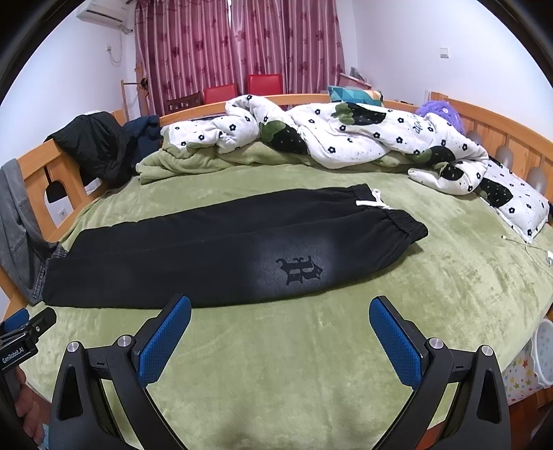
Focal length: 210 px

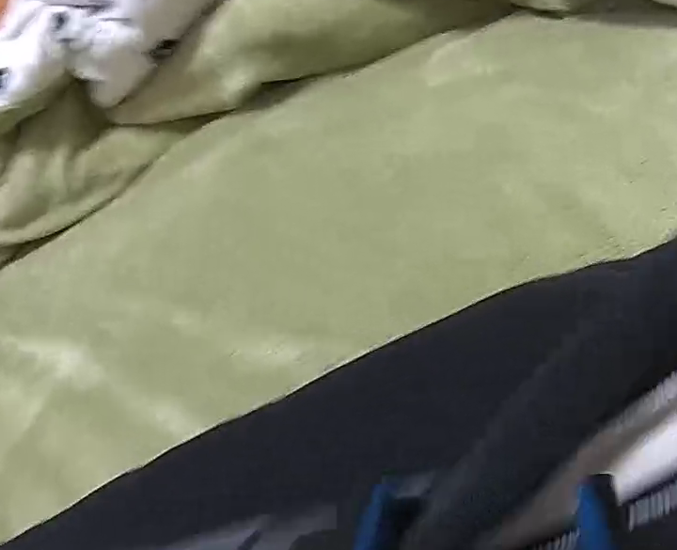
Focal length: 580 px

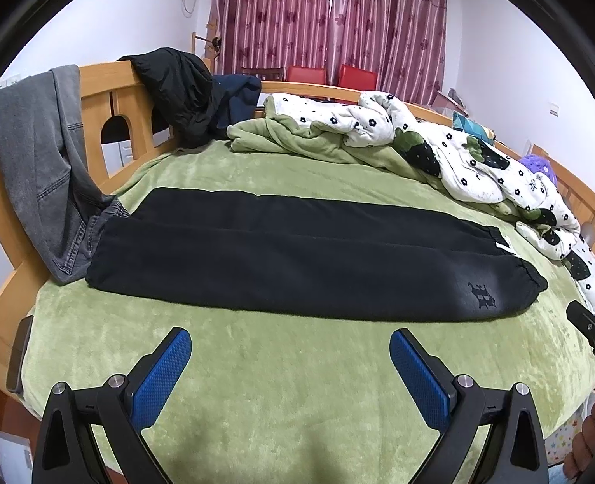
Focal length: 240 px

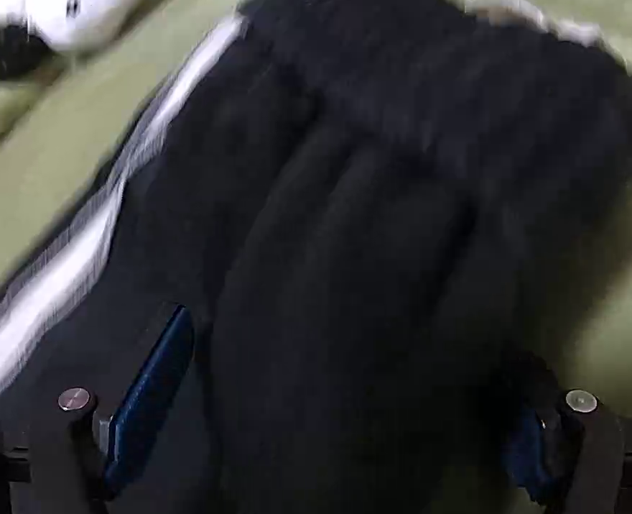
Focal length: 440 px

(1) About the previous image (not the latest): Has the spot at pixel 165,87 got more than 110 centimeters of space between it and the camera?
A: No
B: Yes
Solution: A: No
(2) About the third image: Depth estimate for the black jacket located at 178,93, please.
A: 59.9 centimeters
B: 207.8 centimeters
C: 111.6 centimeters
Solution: A: 59.9 centimeters
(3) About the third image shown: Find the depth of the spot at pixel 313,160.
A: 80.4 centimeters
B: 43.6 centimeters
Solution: A: 80.4 centimeters
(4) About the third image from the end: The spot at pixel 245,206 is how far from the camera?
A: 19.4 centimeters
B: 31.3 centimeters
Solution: B: 31.3 centimeters
